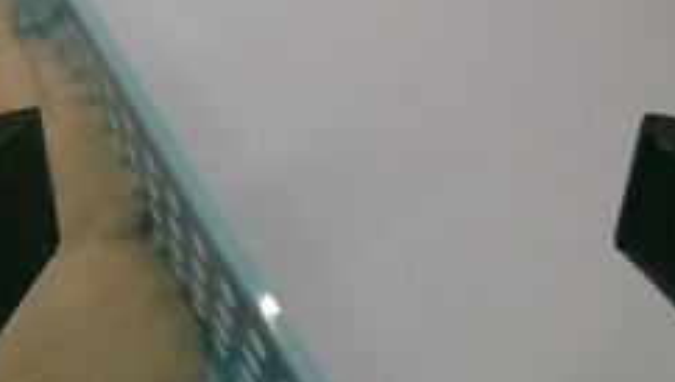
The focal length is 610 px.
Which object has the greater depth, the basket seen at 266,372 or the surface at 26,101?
surface at 26,101

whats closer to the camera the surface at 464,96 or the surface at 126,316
surface at 126,316

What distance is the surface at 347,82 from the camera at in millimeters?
286

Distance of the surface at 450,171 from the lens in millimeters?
271

